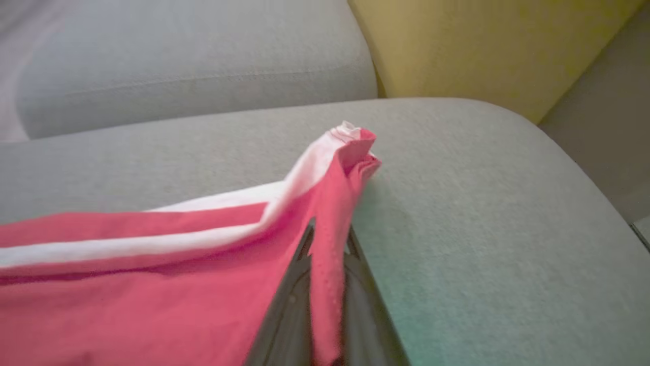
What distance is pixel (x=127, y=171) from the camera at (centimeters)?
20.3
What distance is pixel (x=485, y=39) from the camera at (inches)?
12.1
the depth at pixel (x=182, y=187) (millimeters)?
191
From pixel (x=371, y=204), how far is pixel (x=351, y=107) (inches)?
5.1
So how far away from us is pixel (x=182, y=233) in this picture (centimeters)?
14.8
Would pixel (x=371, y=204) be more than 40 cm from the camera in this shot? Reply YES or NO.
NO
